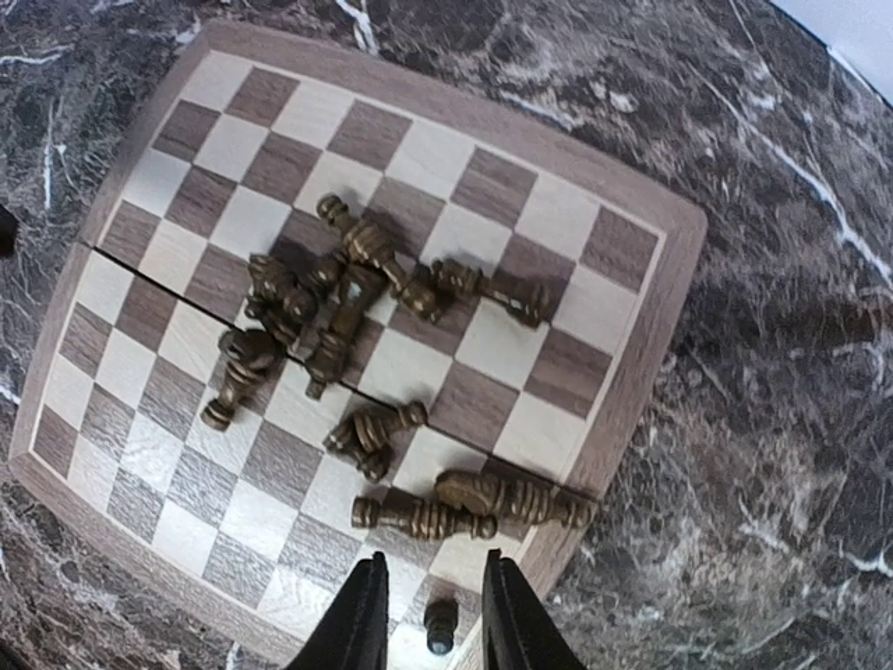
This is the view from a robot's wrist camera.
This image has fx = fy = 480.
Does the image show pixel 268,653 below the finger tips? Yes
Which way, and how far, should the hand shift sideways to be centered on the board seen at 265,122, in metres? 0.080 metres left
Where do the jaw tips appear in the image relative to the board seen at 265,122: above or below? Below
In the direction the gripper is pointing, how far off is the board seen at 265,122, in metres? Around 0.165 metres
